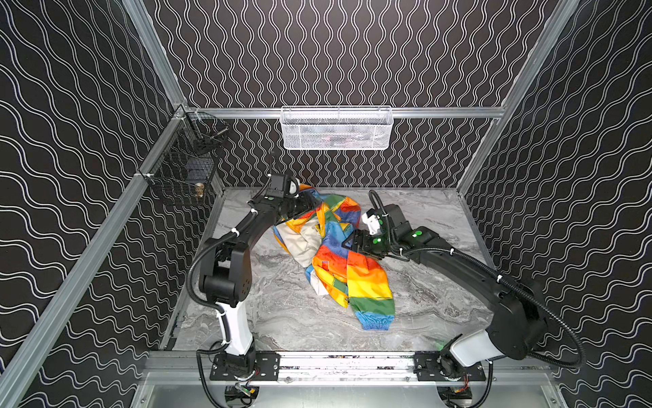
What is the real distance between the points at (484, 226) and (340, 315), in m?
0.733
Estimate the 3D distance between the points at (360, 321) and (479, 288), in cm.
44.5
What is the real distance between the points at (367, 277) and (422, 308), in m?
0.213
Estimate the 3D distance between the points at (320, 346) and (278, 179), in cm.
53.7
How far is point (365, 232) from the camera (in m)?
0.732
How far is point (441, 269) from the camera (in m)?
0.543
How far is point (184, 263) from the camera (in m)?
0.972
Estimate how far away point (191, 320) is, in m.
0.845
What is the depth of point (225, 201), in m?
1.175
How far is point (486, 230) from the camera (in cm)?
107.6
